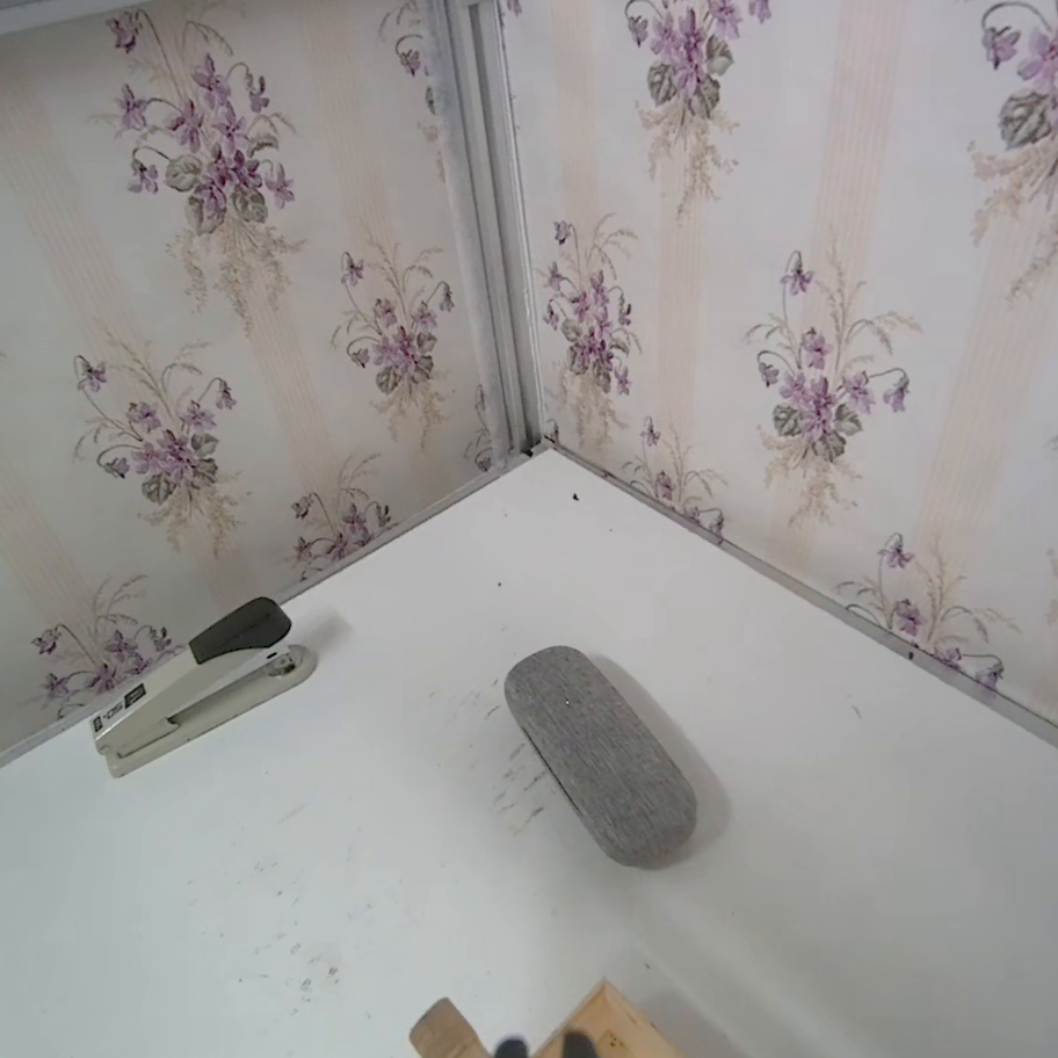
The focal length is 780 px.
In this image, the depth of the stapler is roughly 560 millimetres.
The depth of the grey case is 442 millimetres.
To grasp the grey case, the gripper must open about 60 millimetres.
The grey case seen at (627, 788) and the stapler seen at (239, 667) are 294 millimetres apart.
